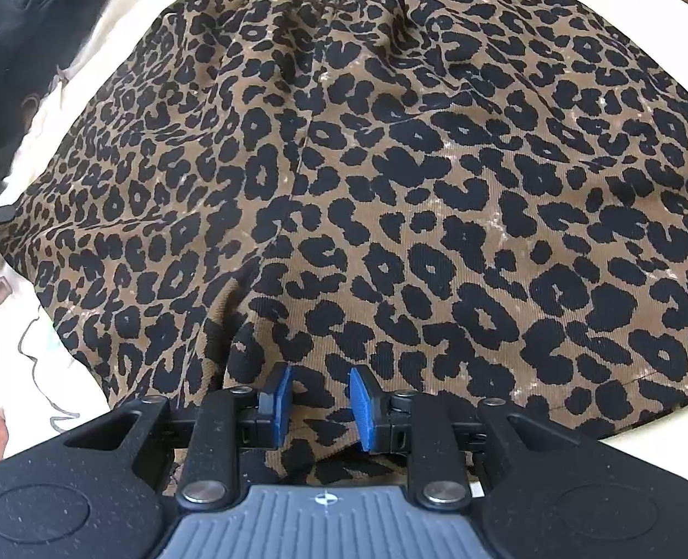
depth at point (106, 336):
22 cm.
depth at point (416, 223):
20 cm.
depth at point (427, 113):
22 cm.
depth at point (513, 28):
23 cm.
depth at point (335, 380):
18 cm.
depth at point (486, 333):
18 cm.
